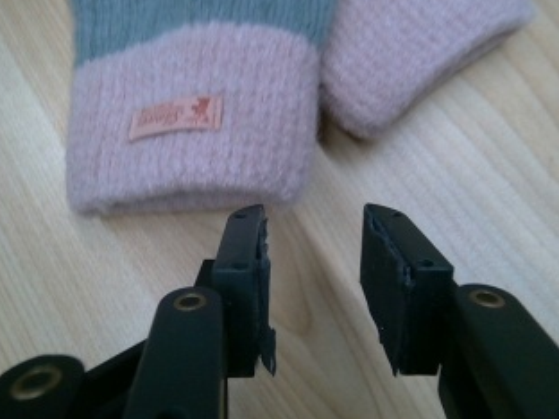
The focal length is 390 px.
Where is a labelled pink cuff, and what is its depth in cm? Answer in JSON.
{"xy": [190, 120], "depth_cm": 11.8}
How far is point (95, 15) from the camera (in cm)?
13.4
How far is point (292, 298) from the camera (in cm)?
12.6
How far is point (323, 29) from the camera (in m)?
0.13
